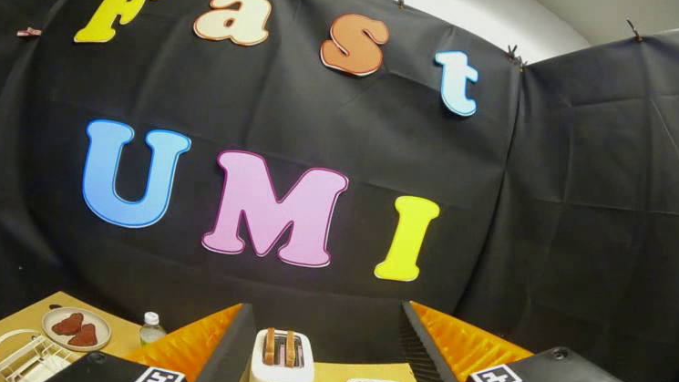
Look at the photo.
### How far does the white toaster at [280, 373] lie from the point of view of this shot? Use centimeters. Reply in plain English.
The camera is separated from the white toaster at [280, 373] by 44.1cm.

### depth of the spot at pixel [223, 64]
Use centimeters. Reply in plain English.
Measured from the camera, the spot at pixel [223, 64] is 69.7cm away.

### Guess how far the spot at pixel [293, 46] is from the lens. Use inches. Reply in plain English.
The range from the camera to the spot at pixel [293, 46] is 29.2in.

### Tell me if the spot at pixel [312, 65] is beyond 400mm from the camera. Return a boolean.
true

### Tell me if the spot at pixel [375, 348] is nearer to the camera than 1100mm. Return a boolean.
true

